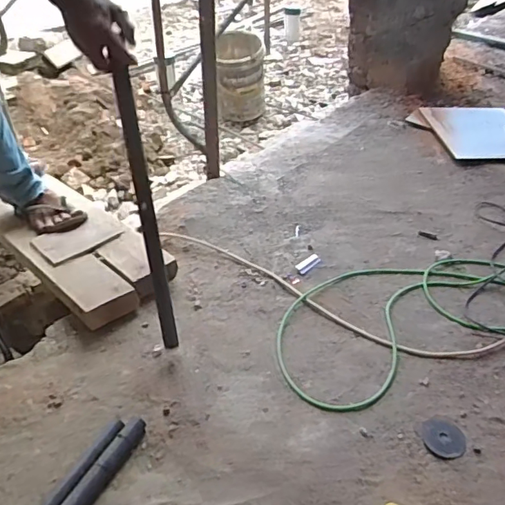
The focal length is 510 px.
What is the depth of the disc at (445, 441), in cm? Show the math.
Edges: (421, 438), (466, 438)
Physical size ≈ 8.1 cm
Size in the image = 466 - 421 = 45 px
Distance from the camera = focal length · physical size / size in the image = 510 · 8.1 / 45 = 91.8 cm
